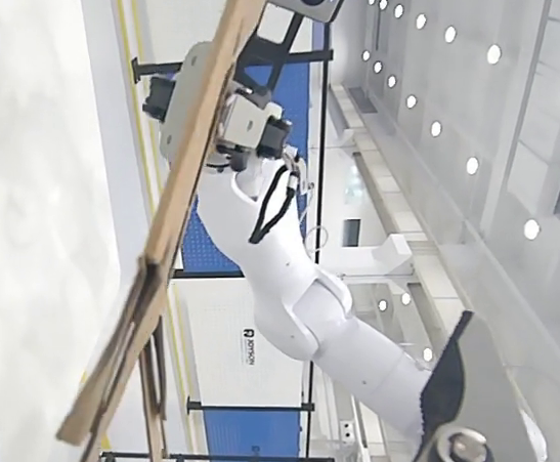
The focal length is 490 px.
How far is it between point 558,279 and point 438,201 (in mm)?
2012

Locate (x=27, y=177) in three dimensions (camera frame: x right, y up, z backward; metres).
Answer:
(-0.243, 0.054, -0.452)

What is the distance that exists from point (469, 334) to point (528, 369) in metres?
5.619

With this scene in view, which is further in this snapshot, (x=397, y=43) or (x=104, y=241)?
(x=397, y=43)

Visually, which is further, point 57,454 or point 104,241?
point 104,241

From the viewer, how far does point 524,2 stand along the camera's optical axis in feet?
16.838

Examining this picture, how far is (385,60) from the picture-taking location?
6.928m

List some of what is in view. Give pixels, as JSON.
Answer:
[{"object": "carton", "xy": [191, 175]}]

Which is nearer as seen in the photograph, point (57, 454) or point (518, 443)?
point (518, 443)

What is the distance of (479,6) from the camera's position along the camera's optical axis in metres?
5.762

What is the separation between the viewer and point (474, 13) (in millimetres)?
5857

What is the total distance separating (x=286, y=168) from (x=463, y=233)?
239.82 inches

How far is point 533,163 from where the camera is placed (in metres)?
5.107

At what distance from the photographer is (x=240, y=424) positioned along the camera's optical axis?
3.748 m

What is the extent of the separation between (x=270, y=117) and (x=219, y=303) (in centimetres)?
350.7

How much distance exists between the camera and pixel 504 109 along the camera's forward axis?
545.5 centimetres

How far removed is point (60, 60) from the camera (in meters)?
0.533

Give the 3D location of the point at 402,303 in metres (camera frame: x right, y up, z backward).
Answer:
(1.484, -0.890, -6.169)
